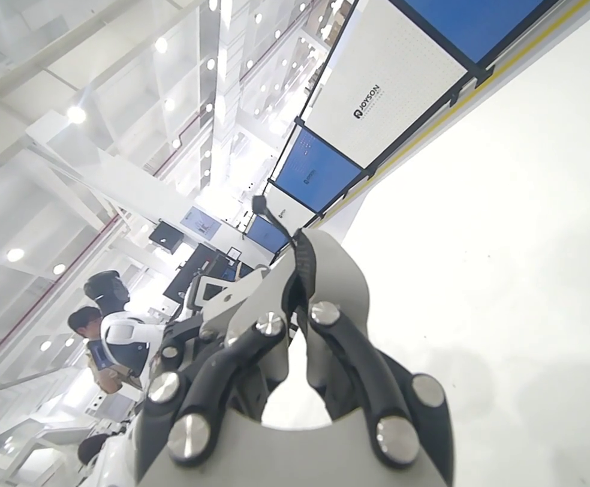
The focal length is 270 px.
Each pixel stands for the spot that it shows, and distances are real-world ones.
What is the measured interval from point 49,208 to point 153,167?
1590 mm

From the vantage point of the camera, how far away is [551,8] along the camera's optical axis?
1451 mm

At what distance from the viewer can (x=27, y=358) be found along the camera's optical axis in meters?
4.592

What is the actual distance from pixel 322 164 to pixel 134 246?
3.792 m

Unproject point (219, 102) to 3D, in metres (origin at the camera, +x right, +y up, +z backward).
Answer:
(-1.397, 2.665, -5.262)

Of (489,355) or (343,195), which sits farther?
(343,195)

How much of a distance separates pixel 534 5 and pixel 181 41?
168.90 inches

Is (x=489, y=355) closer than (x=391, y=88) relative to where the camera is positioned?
Yes

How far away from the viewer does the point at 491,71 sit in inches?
69.11

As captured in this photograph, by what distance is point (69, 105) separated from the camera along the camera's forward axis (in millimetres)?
3248

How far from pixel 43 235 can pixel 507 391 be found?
5.443 m

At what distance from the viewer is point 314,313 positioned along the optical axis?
8.9 centimetres

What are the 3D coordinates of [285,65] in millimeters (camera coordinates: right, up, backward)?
(-160, 3696, -5670)

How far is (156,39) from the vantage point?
351.5 cm

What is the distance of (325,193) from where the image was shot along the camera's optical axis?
3.529 m

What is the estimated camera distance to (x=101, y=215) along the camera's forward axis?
4634 mm

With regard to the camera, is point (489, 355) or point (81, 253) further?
point (81, 253)
